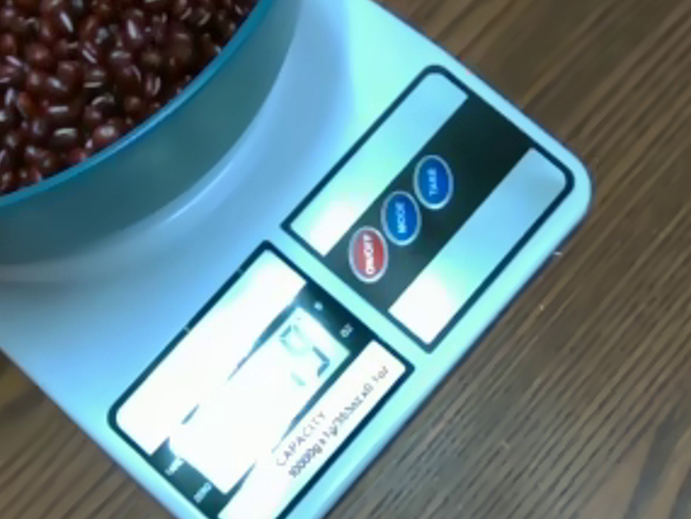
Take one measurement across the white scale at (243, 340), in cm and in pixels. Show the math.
Physical size ≈ 15.2 cm
Edge pixels: (80, 428), (437, 47)
Size in pixels = √((437 − 80)² + (428 − 47)²) = 522 px
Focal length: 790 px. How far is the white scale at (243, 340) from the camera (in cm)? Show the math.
Distance from the camera = focal length × physical size / size in pixels = 790 × 15.2 / 522 = 23.0 cm
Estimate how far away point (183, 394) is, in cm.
21.9
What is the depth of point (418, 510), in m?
0.224
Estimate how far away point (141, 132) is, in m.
0.145
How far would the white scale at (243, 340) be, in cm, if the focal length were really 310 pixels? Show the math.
Distance from the camera = focal length × physical size / size in pixels = 310 × 15.2 / 522 = 9.0 cm
